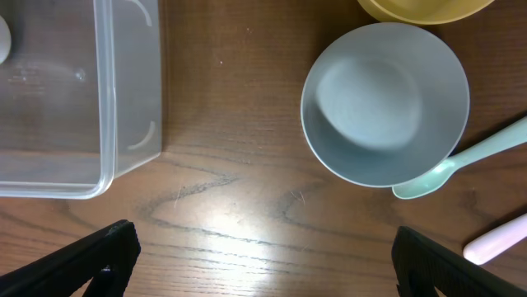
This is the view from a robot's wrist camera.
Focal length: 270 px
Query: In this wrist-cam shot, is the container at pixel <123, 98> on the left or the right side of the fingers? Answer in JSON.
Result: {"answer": "left"}
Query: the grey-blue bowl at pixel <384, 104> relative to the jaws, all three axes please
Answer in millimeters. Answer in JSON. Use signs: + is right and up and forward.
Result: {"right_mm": 109, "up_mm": 8, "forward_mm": 160}
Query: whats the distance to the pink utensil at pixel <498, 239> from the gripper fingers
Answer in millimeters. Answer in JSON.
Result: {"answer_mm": 261}
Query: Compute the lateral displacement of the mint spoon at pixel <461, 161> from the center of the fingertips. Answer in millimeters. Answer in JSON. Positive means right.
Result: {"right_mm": 174}
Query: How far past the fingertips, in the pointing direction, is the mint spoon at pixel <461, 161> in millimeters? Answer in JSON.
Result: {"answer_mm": 134}
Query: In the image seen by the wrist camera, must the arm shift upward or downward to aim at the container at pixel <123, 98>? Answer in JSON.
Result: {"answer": "up"}
